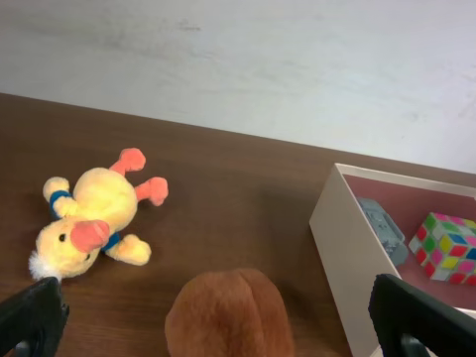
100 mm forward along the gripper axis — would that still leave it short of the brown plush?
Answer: no
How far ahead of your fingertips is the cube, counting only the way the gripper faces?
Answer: 205 mm
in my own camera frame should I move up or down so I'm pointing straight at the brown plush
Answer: down
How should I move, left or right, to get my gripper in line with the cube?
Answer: right
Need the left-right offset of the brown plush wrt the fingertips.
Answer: right 4 mm
